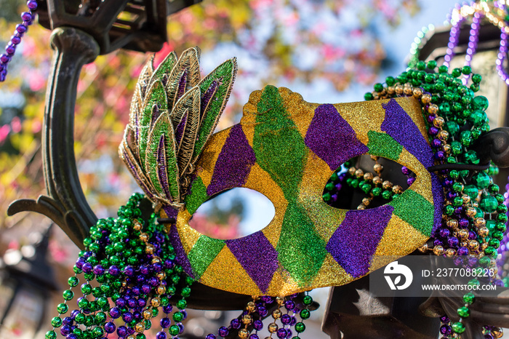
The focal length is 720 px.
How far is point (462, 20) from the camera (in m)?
0.656
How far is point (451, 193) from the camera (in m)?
0.448
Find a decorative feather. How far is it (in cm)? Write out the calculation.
Position in the image: (172, 123)
Endpoints: (147, 196), (198, 49)
Apparent size = √((198 − 147)² + (196 − 49)²) = 156 px
Actual size ≈ 10.0 cm
Depth = focal length × actual size / apparent size = 720 × 10.0 / 156 = 46.2 cm
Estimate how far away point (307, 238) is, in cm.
44.3
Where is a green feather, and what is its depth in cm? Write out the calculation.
Position in the image: (214, 102)
Endpoints: (193, 161), (230, 59)
Apparent size = √((230 − 193)² + (161 − 59)²) = 109 px
Actual size ≈ 7.0 cm
Depth = focal length × actual size / apparent size = 720 × 7.0 / 109 = 46.2 cm
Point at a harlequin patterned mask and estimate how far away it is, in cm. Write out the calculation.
Position in the image: (279, 173)
Endpoints: (126, 134), (436, 223)
Apparent size = √((436 − 126)² + (223 − 134)²) = 323 px
Actual size ≈ 20.5 cm
Depth = focal length × actual size / apparent size = 720 × 20.5 / 323 = 45.7 cm
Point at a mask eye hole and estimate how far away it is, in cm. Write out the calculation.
Position in the image: (366, 183)
Endpoints: (323, 193), (414, 173)
Apparent size = √((414 − 323)² + (193 − 173)²) = 93 px
Actual size ≈ 6.5 cm
Depth = focal length × actual size / apparent size = 720 × 6.5 / 93 = 50.3 cm
